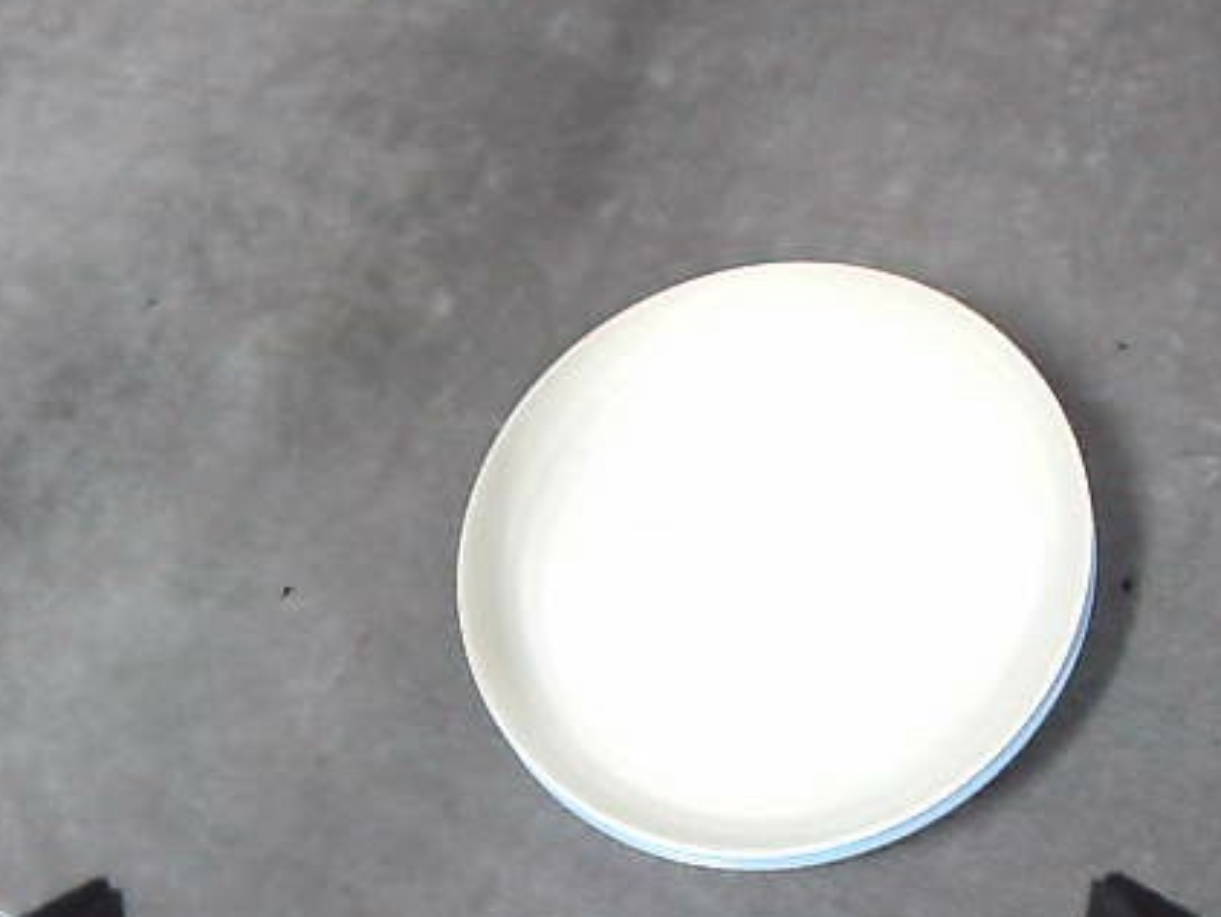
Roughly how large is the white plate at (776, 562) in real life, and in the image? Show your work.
True size ≈ 20.9 cm
Opposite edges: (458, 566), (1095, 566)
Size in pixels = 1095 − 458 = 637 px
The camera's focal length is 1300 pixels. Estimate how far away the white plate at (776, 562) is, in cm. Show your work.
Depth = focal length × true size / size in pixels = 1300 × 20.9 / 637 = 42.7 cm
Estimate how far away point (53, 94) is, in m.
0.68
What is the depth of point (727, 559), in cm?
44.1
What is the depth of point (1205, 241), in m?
0.44
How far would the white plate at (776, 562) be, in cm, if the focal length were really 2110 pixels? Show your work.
Depth = focal length × true size / size in pixels = 2110 × 20.9 / 637 = 69.2 cm
